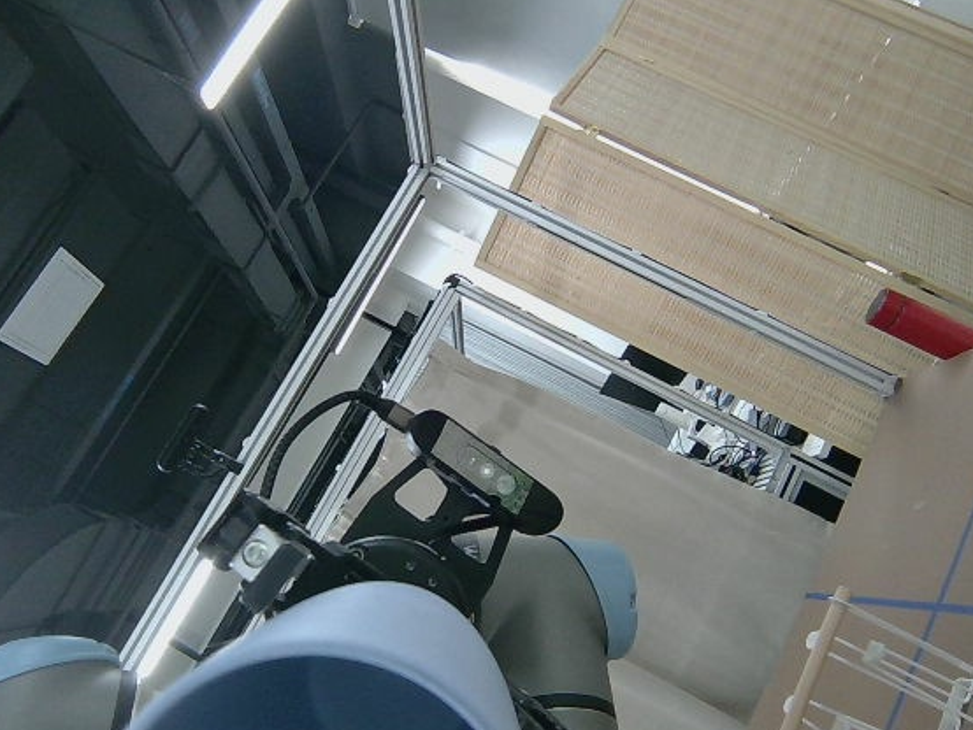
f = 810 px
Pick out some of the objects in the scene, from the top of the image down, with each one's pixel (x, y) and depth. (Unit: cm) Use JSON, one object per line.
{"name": "woven bamboo blind", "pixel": [821, 292], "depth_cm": 174.5}
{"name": "woven bamboo blind", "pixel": [749, 365], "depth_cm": 177.8}

